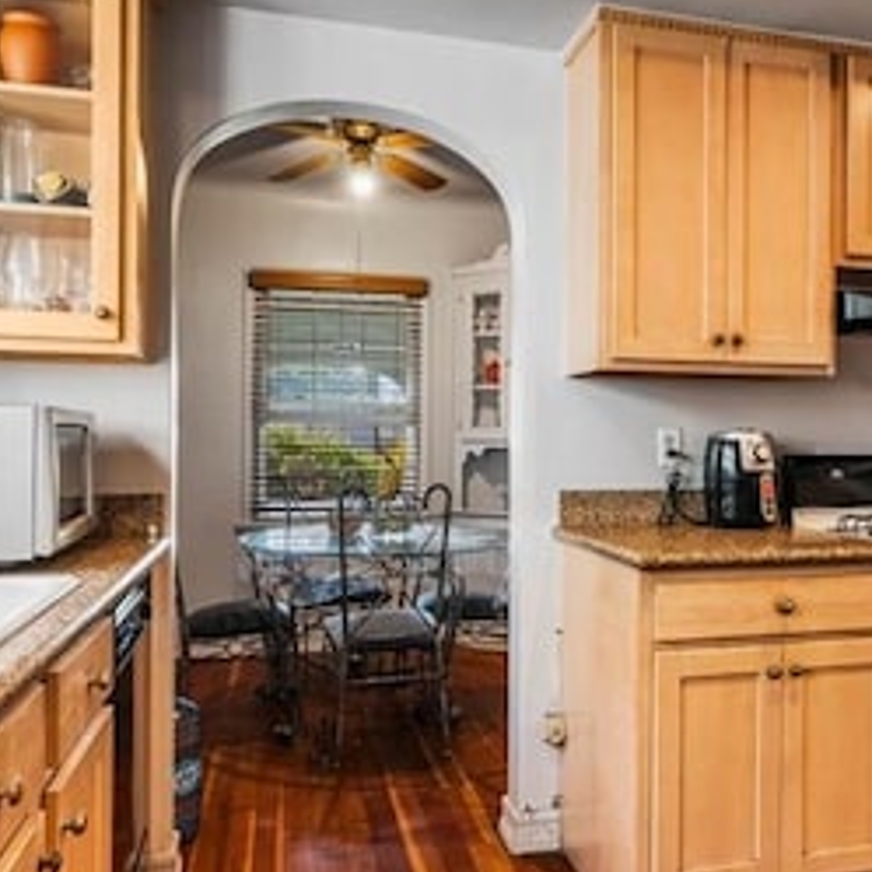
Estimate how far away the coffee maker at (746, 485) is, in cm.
251.4
